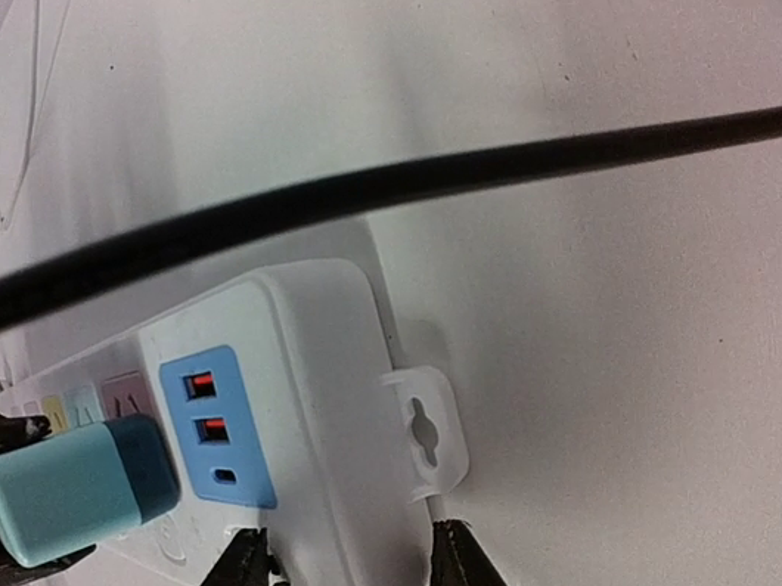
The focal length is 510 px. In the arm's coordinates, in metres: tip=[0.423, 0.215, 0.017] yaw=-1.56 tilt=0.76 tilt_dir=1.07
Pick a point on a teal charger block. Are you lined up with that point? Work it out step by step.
Teal charger block: pixel (86, 484)
Where the gripper would land if it went straight down: (349, 551)
Offset right in the image ≈ -0.051 m
Offset up in the image ≈ 0.009 m
Image right, in the arm's axes = (cos(yaw), sin(yaw)) = (cos(-1.56), sin(-1.56)) = (0.011, -1.000)
Image up, in the arm's axes = (-sin(yaw), cos(yaw)) = (1.000, 0.011)
Move = offset right × image right + offset up × image up = -0.051 × (0.011, -1.000) + 0.009 × (1.000, 0.011) = (0.008, 0.051) m
Target = tip + move = (0.423, 0.215) + (0.008, 0.051) = (0.431, 0.266) m
Distance to move = √(0.008² + 0.051²) = 0.052 m
Lined up (within 0.02 m)? 0.052 ≥ 0.02, so no
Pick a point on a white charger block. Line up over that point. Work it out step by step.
White charger block: pixel (282, 344)
Where the gripper would land if it went straight down: (349, 551)
Offset right in the image ≈ -0.008 m
Offset up in the image ≈ 0.044 m
Image right, in the arm's axes = (cos(yaw), sin(yaw)) = (cos(-1.56), sin(-1.56)) = (0.011, -1.000)
Image up, in the arm's axes = (-sin(yaw), cos(yaw)) = (1.000, 0.011)
Move = offset right × image right + offset up × image up = -0.008 × (0.011, -1.000) + 0.044 × (1.000, 0.011) = (0.044, 0.008) m
Target = tip + move = (0.423, 0.215) + (0.044, 0.008) = (0.467, 0.223) m
Distance to move = √(0.044² + 0.008²) = 0.045 m
Lined up before moving (within 0.02 m)? 0.045 ≥ 0.02, so no
